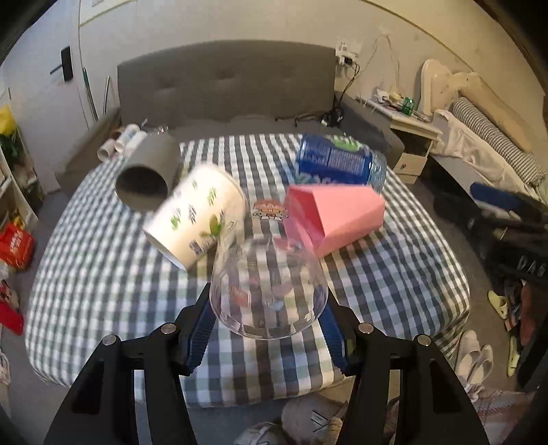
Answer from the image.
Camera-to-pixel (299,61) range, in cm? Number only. 78.1
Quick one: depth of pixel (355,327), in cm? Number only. 7.7
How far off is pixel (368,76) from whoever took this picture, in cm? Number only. 91.5
